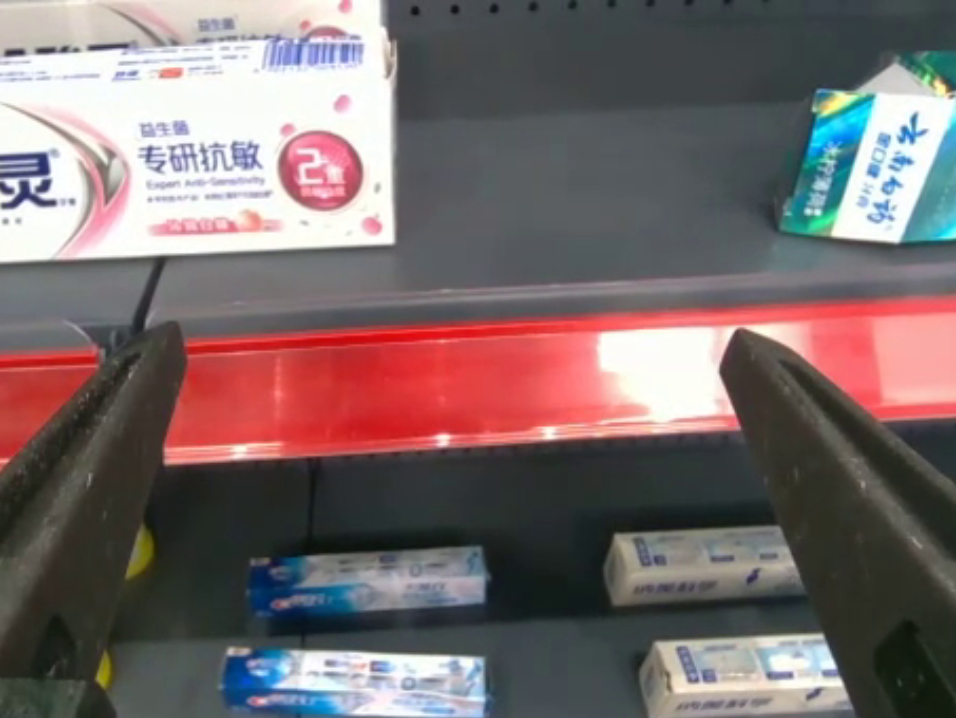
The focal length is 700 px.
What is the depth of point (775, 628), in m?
0.580
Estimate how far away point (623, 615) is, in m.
0.596
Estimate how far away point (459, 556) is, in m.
0.595
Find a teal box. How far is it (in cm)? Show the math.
Pixel: (935, 161)
Endpoints: (922, 54), (929, 239)
Apparent size = √((929 − 922)² + (239 − 54)²) = 185 px
True size ≈ 6.3 cm
Depth = focal length × true size ÷ apparent size = 700 × 6.3 ÷ 185 = 23.8 cm
